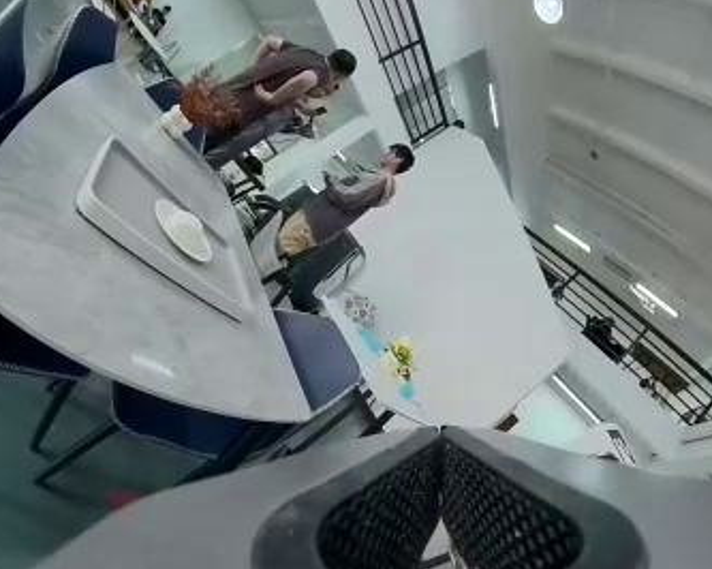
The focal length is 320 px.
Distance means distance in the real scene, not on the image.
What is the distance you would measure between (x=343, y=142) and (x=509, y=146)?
3339mm

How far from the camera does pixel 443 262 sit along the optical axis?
3417 mm

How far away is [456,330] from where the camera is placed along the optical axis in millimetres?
3079

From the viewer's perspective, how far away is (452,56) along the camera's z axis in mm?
4251

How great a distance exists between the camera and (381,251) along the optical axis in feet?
12.358

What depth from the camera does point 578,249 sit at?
228.40 inches

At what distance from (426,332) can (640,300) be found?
4.909 metres

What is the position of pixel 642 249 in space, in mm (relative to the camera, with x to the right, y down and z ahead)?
(5364, -634, 4588)

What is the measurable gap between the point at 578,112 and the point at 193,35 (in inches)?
275.79

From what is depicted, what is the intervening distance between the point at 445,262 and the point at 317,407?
2.874 meters

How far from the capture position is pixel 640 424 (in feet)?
9.696

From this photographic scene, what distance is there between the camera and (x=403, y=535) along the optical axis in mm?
86

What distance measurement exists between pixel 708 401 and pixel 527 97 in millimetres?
5796

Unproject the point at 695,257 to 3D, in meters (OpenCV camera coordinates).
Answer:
(5.593, -0.389, 3.536)

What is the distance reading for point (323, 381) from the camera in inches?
34.35

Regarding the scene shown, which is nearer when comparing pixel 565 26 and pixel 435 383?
pixel 435 383

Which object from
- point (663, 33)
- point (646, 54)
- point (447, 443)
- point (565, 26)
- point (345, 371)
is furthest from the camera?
point (565, 26)

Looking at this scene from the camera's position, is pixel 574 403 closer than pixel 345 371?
No

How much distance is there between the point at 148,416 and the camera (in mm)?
667

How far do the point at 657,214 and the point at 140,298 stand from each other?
21.428ft

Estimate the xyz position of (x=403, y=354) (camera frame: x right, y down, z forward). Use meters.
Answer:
(0.264, 0.407, 1.853)

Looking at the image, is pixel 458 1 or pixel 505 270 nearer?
pixel 505 270

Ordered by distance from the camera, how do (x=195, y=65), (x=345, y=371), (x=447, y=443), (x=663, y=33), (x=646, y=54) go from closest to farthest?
(x=447, y=443)
(x=345, y=371)
(x=663, y=33)
(x=646, y=54)
(x=195, y=65)
